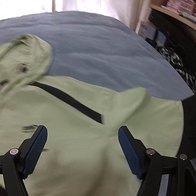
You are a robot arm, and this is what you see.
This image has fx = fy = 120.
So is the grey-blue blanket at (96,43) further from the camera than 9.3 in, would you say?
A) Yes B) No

A)

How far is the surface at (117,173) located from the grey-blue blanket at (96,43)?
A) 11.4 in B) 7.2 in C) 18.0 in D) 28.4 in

C)

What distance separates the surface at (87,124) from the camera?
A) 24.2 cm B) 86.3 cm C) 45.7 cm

A)

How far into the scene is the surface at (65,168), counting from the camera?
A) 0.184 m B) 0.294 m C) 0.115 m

A)

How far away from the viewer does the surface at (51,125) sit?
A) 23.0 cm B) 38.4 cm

A)

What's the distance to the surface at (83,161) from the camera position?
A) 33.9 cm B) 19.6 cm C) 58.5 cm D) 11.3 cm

B)

